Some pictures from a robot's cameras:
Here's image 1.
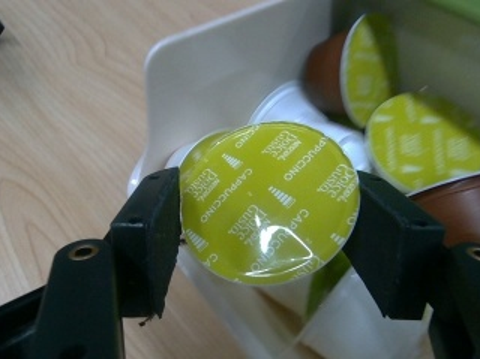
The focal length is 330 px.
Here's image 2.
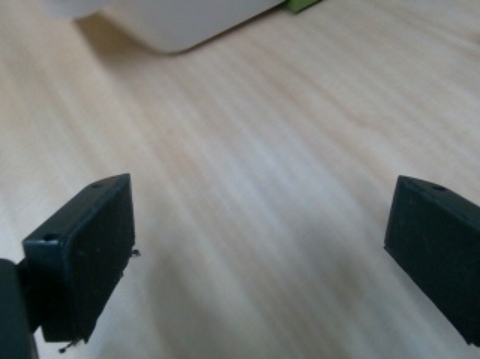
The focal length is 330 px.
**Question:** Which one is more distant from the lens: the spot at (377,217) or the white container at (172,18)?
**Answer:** white container at (172,18)

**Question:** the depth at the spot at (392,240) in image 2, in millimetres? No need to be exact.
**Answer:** 93

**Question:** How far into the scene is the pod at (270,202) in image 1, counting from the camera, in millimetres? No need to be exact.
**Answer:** 86

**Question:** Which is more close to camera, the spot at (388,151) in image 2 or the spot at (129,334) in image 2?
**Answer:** spot at (129,334) in image 2

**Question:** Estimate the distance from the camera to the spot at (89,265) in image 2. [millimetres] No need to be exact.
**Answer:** 68

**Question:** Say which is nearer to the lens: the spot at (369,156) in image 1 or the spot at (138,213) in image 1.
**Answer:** spot at (138,213) in image 1

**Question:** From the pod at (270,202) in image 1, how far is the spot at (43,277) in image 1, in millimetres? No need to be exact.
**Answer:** 143

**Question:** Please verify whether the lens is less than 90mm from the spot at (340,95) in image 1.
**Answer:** no

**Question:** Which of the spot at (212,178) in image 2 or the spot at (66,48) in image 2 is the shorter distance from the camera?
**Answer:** spot at (212,178) in image 2

